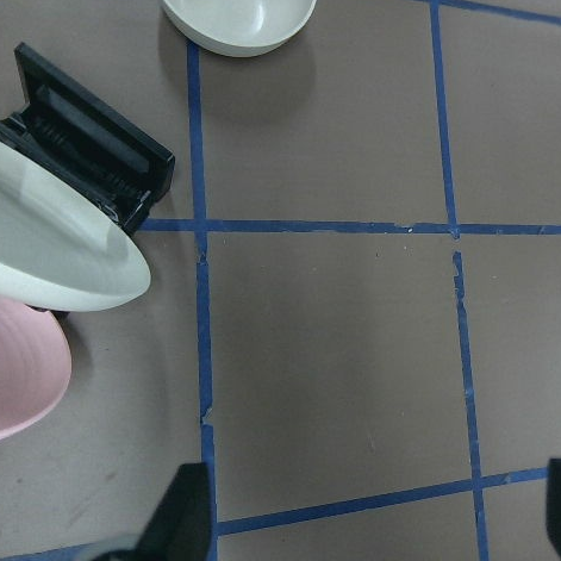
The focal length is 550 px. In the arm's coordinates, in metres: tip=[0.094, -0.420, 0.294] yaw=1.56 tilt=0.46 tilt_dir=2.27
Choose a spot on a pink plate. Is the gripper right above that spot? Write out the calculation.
Pink plate: pixel (8, 355)
Spot straight below the gripper: (216, 417)
Gap right in the picture ≈ -0.140 m
Gap up in the picture ≈ 0.046 m
Picture right, in the arm's axes = (cos(yaw), sin(yaw)) = (cos(1.56), sin(1.56)) = (0.011, 1.000)
Picture up, in the arm's axes = (-sin(yaw), cos(yaw)) = (-1.000, 0.011)
Move = gap right × picture right + gap up × picture up = -0.140 × (0.011, 1.000) + 0.046 × (-1.000, 0.011) = (-0.048, -0.139) m
Goal = tip + move = (0.094, -0.420) + (-0.048, -0.139) = (0.046, -0.559) m
Distance to move = √((-0.048)² + (-0.139)²) = 0.147 m
Lined up (within 0.02 m)? 0.147 ≥ 0.02, so no
